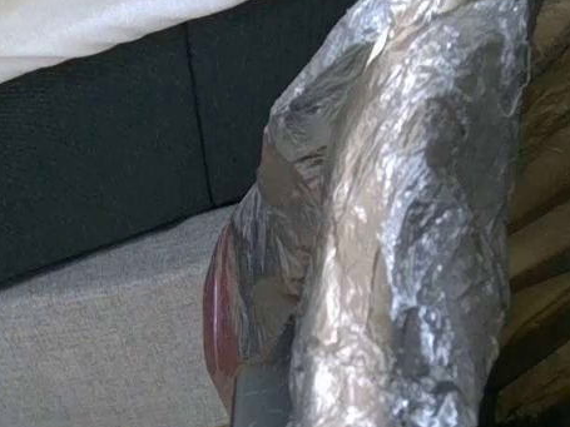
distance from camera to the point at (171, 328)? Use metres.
~0.510 metres.
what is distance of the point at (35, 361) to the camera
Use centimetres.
~50.1 centimetres.
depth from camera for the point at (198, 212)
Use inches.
~19.1 inches.
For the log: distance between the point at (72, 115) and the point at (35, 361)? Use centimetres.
~18.0 centimetres.
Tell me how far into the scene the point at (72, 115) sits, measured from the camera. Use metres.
~0.415 metres.
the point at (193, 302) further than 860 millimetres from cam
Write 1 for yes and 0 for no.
0
